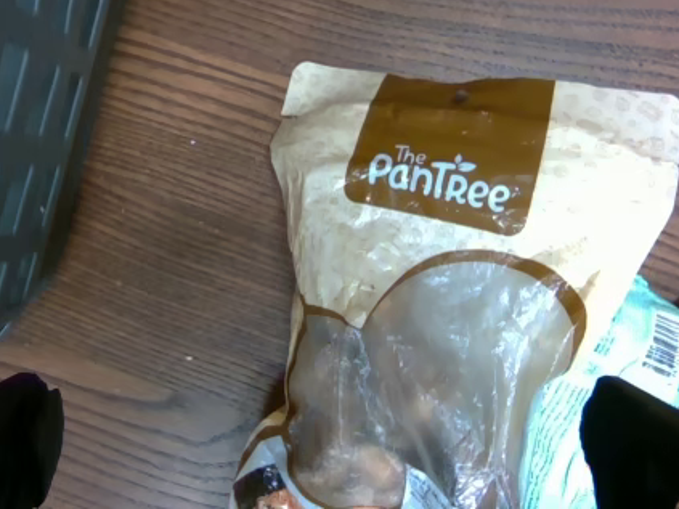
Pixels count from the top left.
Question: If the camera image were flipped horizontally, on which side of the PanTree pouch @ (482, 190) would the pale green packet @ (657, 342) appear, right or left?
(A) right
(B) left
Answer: (B) left

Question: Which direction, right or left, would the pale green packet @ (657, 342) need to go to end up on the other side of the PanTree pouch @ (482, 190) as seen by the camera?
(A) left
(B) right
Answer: (A) left

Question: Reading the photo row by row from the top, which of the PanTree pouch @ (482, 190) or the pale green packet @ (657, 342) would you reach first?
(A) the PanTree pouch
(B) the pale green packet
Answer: (A) the PanTree pouch

